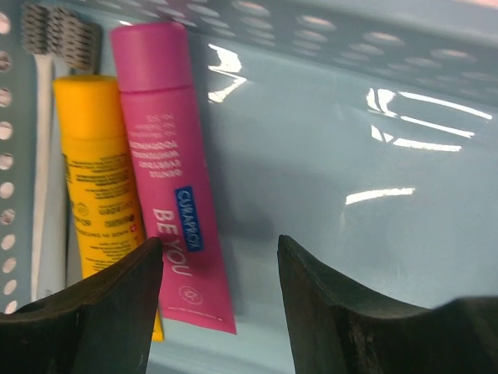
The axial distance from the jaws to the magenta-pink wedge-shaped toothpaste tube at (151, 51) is 1.2 in.
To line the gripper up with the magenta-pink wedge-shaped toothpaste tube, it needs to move 0.9 in left.
